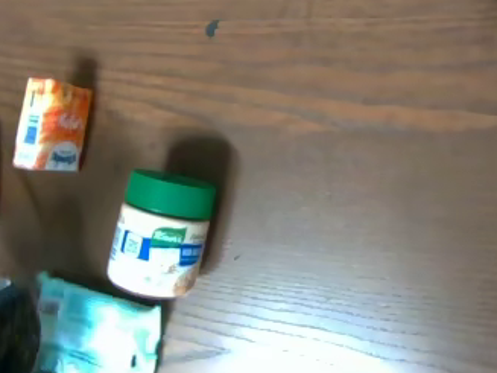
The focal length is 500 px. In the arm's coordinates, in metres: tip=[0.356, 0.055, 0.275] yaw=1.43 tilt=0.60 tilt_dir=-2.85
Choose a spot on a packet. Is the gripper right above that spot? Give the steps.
Packet: at (55, 114)
Going straight down, the gripper lands at: (385, 231)
Error right in the picture: about -0.260 m
Error up in the picture: about 0.090 m
Picture right, in the arm's axes = (cos(yaw), sin(yaw)) = (cos(1.43), sin(1.43)) = (0.140, 0.990)
Picture up, in the arm's axes = (-sin(yaw), cos(yaw)) = (-0.990, 0.140)
Move = error right * picture right + error up * picture up = -0.260 * (0.140, 0.990) + 0.090 * (-0.990, 0.140) = (-0.126, -0.245) m
New position = tip + move = (0.356, 0.055) + (-0.126, -0.245) = (0.230, -0.190) m
Distance to move = sqrt((-0.126)^2 + (-0.245)^2) = 0.276 m
Lined up (within 0.02 m)? 0.276 >= 0.02, so no
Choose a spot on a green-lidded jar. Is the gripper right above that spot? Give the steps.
Green-lidded jar: at (169, 200)
Going straight down, the gripper lands at: (385, 231)
Error right in the picture: about -0.145 m
Error up in the picture: about 0.022 m
Picture right, in the arm's axes = (cos(yaw), sin(yaw)) = (cos(1.43), sin(1.43)) = (0.140, 0.990)
Picture up, in the arm's axes = (-sin(yaw), cos(yaw)) = (-0.990, 0.140)
Move = error right * picture right + error up * picture up = -0.145 * (0.140, 0.990) + 0.022 * (-0.990, 0.140) = (-0.042, -0.140) m
New position = tip + move = (0.356, 0.055) + (-0.042, -0.140) = (0.314, -0.085) m
Distance to move = sqrt((-0.042)^2 + (-0.140)^2) = 0.146 m
Lined up (within 0.02 m)? 0.146 >= 0.02, so no
